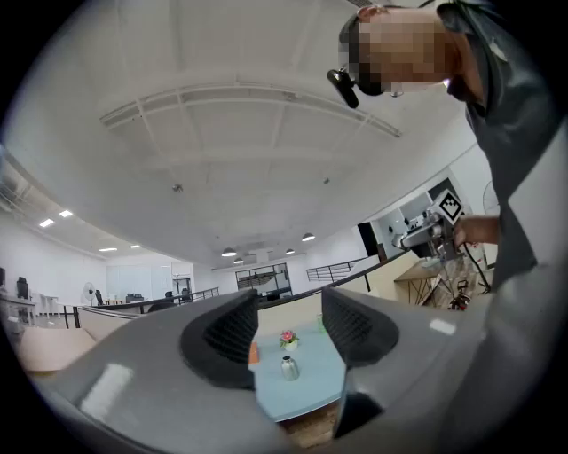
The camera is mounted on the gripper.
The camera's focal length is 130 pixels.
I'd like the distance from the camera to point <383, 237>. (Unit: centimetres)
477.3

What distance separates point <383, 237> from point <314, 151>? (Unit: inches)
177.3

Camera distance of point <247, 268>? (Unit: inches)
299.7

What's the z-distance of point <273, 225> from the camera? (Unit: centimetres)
546.3

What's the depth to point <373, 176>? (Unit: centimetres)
327.9

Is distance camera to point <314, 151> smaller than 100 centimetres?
no

